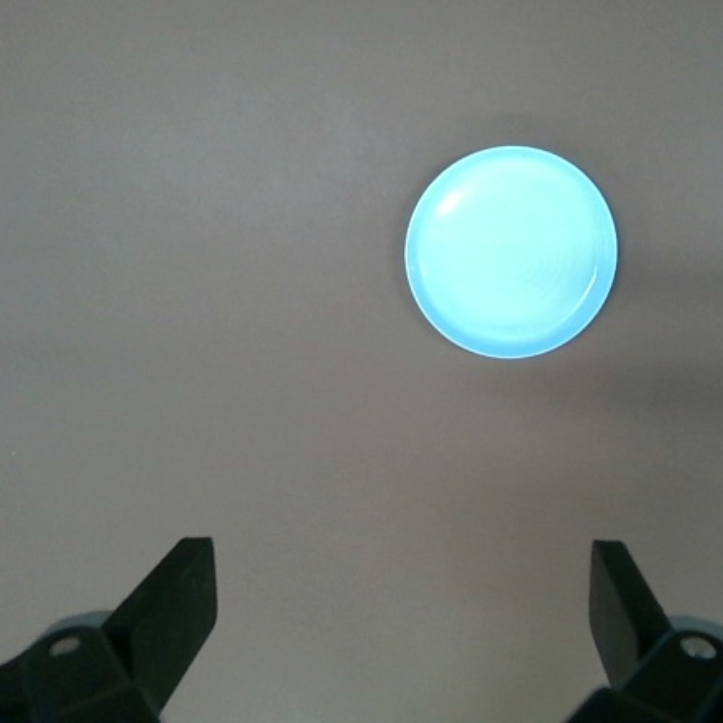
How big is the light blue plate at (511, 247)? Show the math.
Physical span ≈ 18.6 cm
Edges: (406, 252), (617, 252)
Apparent span = 617 − 406 = 211 px
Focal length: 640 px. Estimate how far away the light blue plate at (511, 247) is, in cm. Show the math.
Distance from the camera = focal length × physical span / apparent span = 640 × 18.6 / 211 = 56.4 cm
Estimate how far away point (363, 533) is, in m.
0.639
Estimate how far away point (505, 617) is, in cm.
64.4
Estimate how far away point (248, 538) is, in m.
0.649
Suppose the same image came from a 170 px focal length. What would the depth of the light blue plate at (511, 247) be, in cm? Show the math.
Distance from the camera = focal length × physical span / apparent span = 170 × 18.6 / 211 = 15.0 cm
